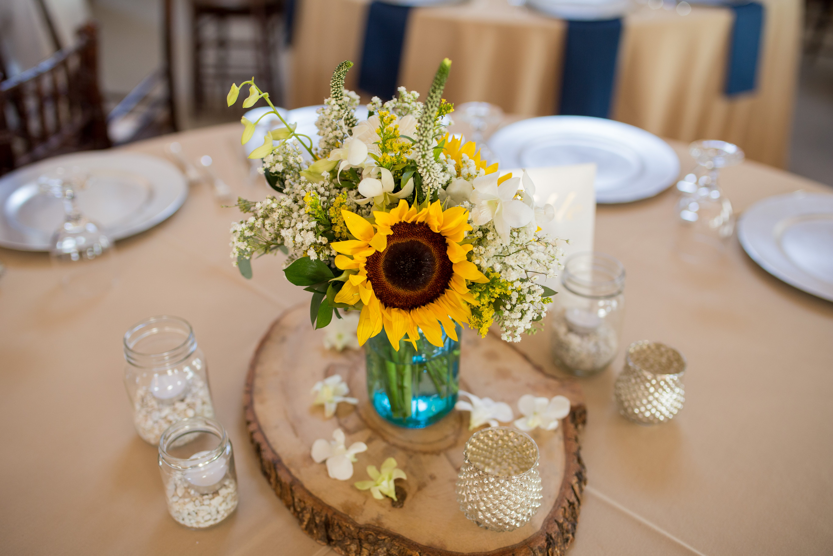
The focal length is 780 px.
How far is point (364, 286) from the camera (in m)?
0.645
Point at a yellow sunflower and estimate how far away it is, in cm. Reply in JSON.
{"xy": [408, 272], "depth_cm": 65.5}
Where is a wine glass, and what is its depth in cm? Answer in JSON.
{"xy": [77, 238], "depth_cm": 101.4}
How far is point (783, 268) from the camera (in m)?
1.062
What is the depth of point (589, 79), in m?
1.789
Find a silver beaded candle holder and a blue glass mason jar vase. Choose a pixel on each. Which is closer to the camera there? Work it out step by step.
Silver beaded candle holder: at (500, 479), depth ≈ 67.9 cm
Blue glass mason jar vase: at (413, 378), depth ≈ 79.4 cm
Comparison: 67.9 < 79.4
Closer: silver beaded candle holder
